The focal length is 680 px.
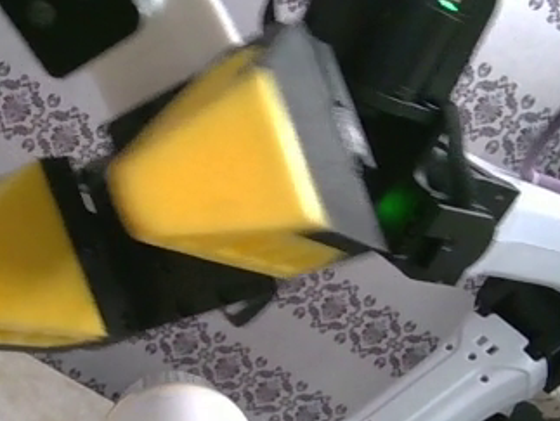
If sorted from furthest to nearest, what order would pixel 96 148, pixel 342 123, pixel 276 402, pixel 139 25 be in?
1. pixel 276 402
2. pixel 96 148
3. pixel 139 25
4. pixel 342 123

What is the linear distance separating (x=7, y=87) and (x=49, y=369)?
0.300m

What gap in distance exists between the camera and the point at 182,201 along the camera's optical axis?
131mm

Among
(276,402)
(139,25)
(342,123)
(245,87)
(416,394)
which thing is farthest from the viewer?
(276,402)

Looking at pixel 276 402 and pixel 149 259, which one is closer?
pixel 149 259

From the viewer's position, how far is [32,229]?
186 millimetres

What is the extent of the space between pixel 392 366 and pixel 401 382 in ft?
1.080

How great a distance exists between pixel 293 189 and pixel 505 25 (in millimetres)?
669

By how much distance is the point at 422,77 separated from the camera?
0.887 feet

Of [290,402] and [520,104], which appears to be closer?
[520,104]

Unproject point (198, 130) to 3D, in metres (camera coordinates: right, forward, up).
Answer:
(-0.016, 0.134, 0.015)

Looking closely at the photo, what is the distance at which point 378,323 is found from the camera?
81.0 centimetres

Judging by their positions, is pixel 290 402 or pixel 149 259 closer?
pixel 149 259

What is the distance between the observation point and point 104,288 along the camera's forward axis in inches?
8.16

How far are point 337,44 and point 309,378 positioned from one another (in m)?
0.619

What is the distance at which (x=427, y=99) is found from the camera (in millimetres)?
287

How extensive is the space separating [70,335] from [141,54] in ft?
0.284

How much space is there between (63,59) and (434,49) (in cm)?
13.6

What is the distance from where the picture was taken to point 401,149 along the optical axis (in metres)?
0.303

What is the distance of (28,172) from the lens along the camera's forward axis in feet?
0.638

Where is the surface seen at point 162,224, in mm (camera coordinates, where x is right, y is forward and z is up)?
(-23, 130, -3)

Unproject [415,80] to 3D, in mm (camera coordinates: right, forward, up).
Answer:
(49, 268, 48)

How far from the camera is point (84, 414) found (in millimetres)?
657
